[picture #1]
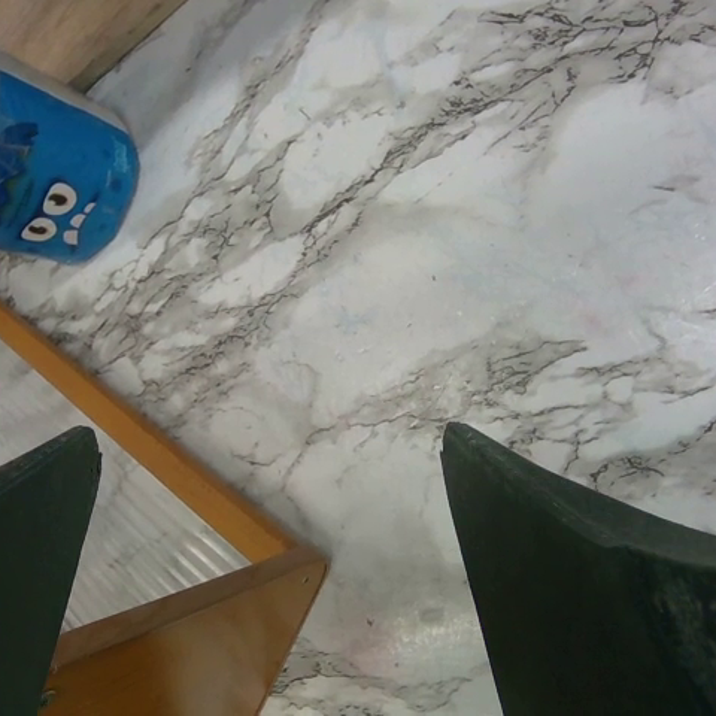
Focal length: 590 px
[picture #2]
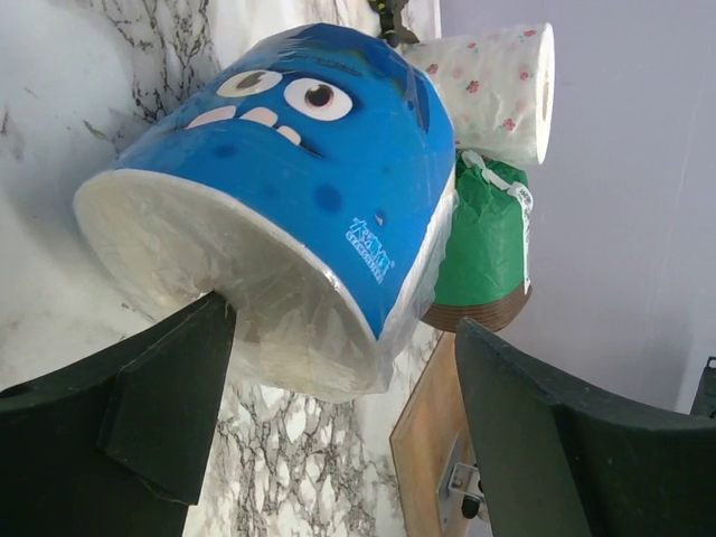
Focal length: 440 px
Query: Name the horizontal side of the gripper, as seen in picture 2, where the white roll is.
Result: right
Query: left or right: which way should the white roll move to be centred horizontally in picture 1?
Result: right
